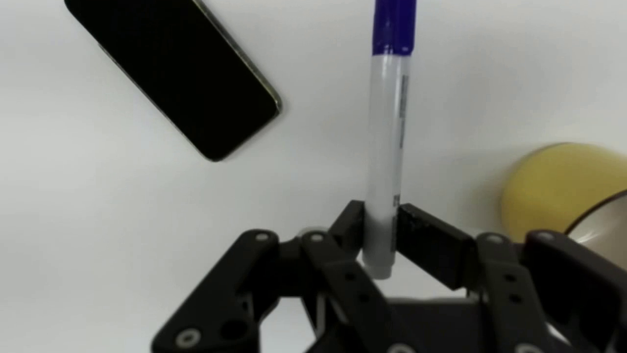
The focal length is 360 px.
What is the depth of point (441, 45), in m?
0.230
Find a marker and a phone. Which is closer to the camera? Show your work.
Marker: at (393, 45), depth ≈ 13.4 cm
Phone: at (162, 37), depth ≈ 23.6 cm
Compare the depths: 13.4 < 23.6
Closer: marker
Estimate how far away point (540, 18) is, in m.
0.219
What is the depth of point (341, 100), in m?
0.250
